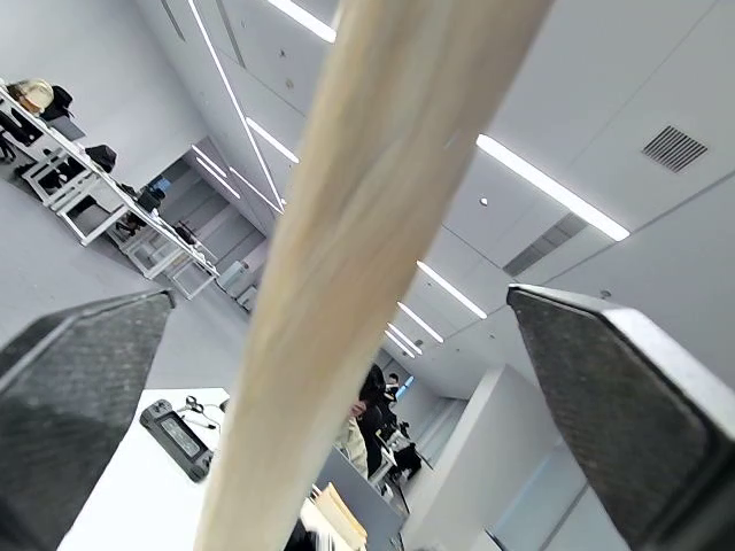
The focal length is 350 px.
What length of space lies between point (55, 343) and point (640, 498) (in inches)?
4.18

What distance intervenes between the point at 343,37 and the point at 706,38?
6.170 feet

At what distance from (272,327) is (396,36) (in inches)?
2.65

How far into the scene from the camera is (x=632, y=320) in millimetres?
65

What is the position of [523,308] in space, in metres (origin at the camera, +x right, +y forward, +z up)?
(0.042, 0.090, -0.005)

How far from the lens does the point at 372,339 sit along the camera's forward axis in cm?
9.4

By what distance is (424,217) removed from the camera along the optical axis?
0.084 metres

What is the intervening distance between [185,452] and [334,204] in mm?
736

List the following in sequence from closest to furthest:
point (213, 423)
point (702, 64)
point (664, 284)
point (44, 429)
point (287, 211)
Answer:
point (44, 429), point (287, 211), point (213, 423), point (702, 64), point (664, 284)

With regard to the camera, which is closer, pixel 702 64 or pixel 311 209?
pixel 311 209

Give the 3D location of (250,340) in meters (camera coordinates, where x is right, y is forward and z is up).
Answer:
(-0.029, 0.091, -0.014)

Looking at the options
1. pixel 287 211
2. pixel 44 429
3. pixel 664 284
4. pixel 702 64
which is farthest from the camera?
pixel 664 284

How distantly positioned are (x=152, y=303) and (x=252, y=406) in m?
0.037

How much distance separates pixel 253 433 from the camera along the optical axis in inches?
3.76

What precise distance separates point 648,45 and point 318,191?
194.2 centimetres

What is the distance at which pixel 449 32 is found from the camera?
0.216 feet

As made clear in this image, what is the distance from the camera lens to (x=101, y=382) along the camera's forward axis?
7.2 centimetres

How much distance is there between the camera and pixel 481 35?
0.068 m

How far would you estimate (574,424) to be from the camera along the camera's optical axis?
0.244 feet

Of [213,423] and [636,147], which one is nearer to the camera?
[213,423]

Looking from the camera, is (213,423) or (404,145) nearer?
(404,145)

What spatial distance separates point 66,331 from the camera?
0.209 feet

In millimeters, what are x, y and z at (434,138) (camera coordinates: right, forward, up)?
(16, 75, 32)
